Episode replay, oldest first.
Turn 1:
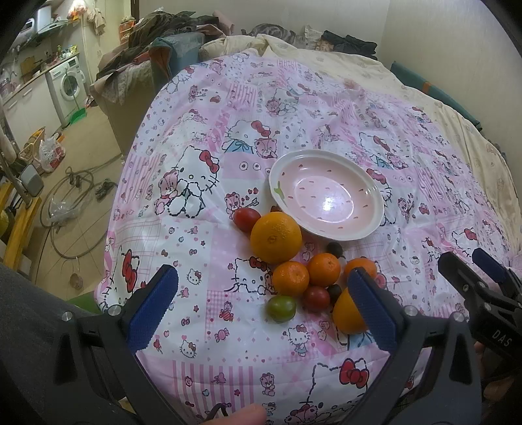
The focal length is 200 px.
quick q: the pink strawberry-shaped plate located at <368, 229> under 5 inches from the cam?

no

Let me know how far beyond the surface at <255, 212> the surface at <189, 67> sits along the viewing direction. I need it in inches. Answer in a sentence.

In this image, the surface at <189, 67> is behind the surface at <255, 212> by roughly 6.1 inches.

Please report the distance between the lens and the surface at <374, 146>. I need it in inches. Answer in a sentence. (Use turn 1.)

The surface at <374, 146> appears at a camera distance of 17.2 inches.

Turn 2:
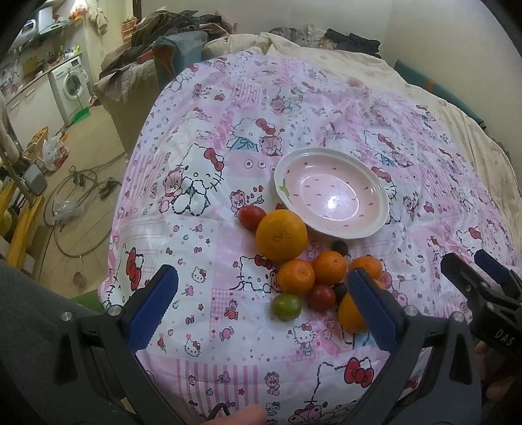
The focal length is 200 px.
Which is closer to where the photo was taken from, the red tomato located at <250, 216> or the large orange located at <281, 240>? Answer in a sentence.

Between the large orange located at <281, 240> and the red tomato located at <250, 216>, the nearer to the camera turns out to be the large orange.

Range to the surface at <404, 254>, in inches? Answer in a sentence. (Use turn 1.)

The depth of the surface at <404, 254> is 10.2 inches.

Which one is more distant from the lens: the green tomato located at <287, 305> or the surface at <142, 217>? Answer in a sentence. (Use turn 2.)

For the green tomato located at <287, 305> versus the surface at <142, 217>, the deeper object is the surface at <142, 217>.

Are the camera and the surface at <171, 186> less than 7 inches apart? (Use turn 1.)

no

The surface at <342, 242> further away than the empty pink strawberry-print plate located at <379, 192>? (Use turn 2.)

no

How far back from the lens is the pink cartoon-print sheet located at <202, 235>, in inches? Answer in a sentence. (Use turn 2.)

Relative to the camera, the pink cartoon-print sheet located at <202, 235> sits at a depth of 9.5 inches.

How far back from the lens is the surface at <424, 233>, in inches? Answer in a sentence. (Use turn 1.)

The camera sees the surface at <424, 233> at a depth of 11.7 inches.

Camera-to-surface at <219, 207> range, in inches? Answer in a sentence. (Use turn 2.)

The distance from the camera to the surface at <219, 207> is 10.6 inches.

